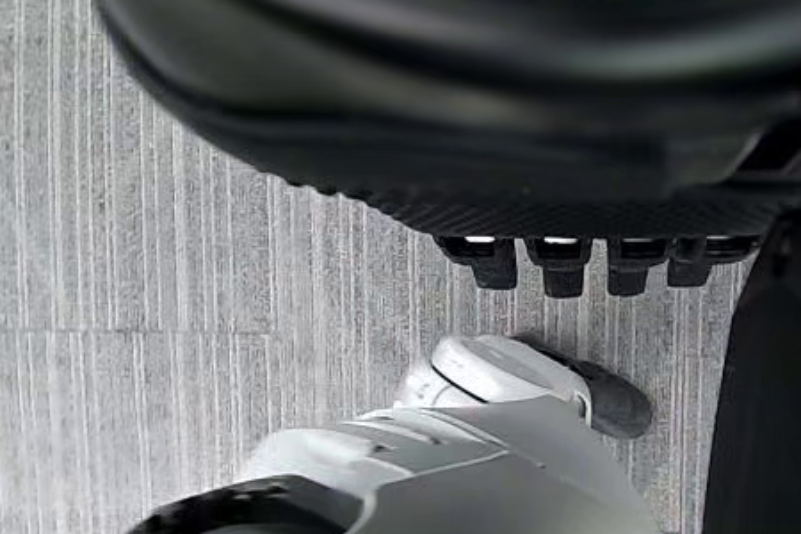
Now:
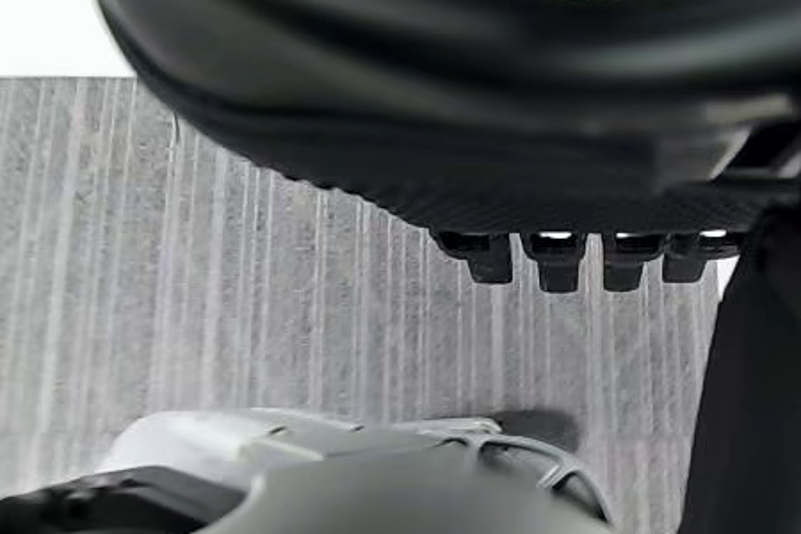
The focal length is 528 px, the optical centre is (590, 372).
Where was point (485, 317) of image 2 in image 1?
hidden
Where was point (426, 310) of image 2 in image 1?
hidden
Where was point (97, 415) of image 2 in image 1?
[226, 315]
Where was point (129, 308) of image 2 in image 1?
[243, 215]
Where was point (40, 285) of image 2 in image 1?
[163, 192]
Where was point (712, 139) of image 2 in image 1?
on the gripper
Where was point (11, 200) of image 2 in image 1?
[126, 106]
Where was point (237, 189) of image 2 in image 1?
hidden
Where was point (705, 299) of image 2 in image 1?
hidden
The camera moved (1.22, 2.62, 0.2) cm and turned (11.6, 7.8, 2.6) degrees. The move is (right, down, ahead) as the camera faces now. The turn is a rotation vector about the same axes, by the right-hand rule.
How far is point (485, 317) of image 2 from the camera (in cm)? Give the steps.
Same point in image 1: hidden, so can't triangulate
Estimated depth ≈ 58.9 cm
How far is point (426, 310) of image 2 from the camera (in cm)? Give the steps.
Same point in image 1: hidden, so can't triangulate
Estimated depth ≈ 57.7 cm
